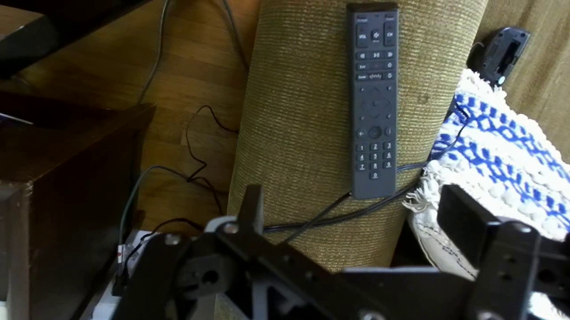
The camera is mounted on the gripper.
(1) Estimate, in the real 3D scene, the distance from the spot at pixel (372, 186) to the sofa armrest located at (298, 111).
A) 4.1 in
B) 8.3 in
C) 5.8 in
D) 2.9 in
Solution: A)
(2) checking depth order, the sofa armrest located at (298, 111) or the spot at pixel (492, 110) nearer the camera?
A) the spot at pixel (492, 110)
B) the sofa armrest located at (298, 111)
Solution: B)
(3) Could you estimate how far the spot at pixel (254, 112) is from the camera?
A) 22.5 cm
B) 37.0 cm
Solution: B)
